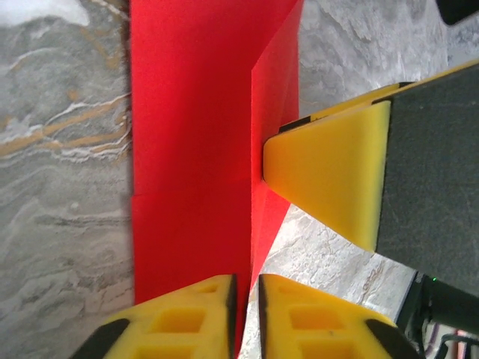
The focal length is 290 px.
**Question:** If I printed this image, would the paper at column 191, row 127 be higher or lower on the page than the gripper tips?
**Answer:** Higher.

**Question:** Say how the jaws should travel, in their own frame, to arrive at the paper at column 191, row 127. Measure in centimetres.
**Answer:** left by 2, up by 4, forward by 3

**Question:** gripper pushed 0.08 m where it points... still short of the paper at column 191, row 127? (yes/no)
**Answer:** No.

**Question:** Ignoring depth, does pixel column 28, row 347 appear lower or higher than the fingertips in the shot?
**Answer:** Lower.

